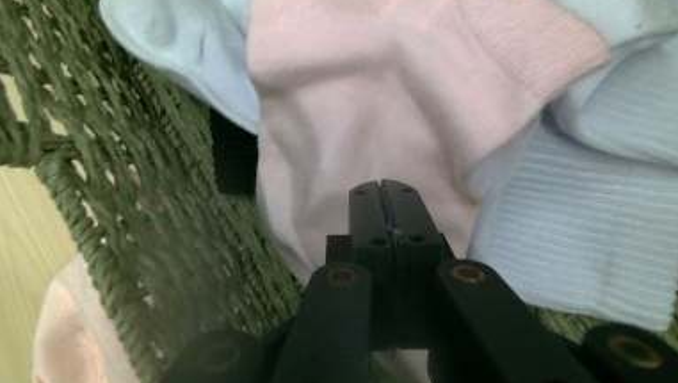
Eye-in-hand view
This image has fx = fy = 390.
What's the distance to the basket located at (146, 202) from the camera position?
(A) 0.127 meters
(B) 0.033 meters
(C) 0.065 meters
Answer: A
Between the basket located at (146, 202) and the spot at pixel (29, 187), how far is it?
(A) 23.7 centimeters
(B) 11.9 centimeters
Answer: B
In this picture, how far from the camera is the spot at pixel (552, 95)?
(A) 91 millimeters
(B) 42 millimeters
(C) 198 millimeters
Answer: A
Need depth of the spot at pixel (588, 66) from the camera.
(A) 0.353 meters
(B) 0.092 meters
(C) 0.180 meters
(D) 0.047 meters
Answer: B
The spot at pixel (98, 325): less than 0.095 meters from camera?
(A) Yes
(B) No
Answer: B
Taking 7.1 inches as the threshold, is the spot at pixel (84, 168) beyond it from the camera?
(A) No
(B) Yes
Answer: A
